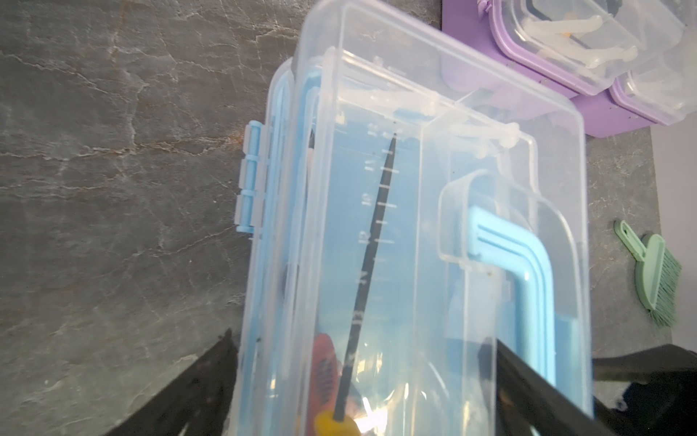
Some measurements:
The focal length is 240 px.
Can you confirm the jaws are lined up with the blue handle seen at column 502, row 244 to within 3 cm? True or false? -> false
For the lid seen at column 582, row 41, what's the left/right correction for the gripper? -> 19.1 cm to the right
Is moving up or moving down in the wrist cam view what aims the gripper at the lid seen at column 582, row 41? -> up
How far in the gripper's pointing direction does the lid seen at column 582, row 41 lie beyond the fingertips? -> 17.6 cm
